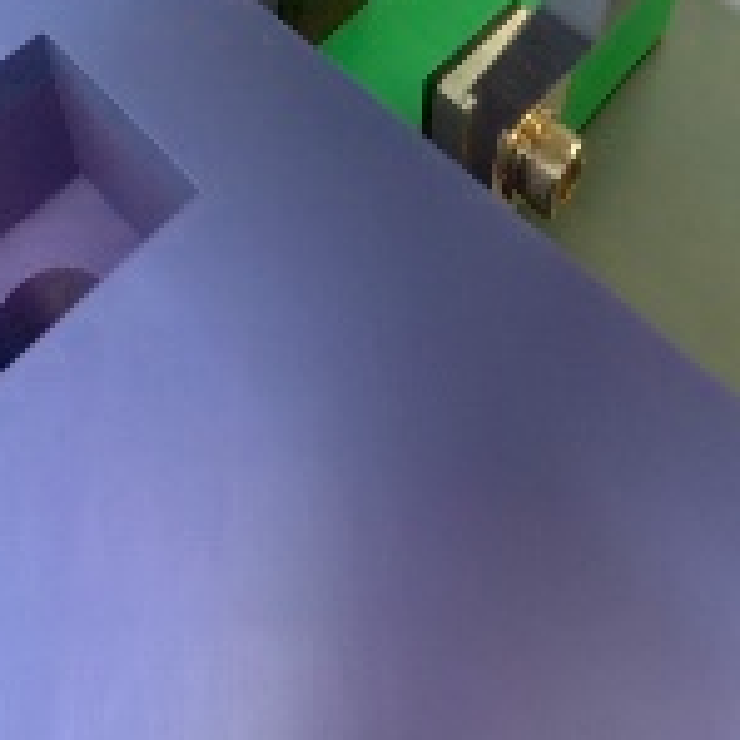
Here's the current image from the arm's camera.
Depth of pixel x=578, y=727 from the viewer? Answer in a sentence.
The z-distance from the camera to pixel x=578, y=727 is 6.4 cm.
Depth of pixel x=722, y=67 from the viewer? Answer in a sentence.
The z-distance from the camera to pixel x=722, y=67 is 18.8 cm.
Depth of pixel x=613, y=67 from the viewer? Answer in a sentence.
The z-distance from the camera to pixel x=613, y=67 is 17.4 cm.
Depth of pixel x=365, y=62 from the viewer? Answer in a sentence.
The z-distance from the camera to pixel x=365, y=62 is 14.8 cm.
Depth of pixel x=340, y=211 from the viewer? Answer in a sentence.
The z-distance from the camera to pixel x=340, y=211 is 9.0 cm.
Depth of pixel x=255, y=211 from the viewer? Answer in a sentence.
The z-distance from the camera to pixel x=255, y=211 is 8.9 cm.
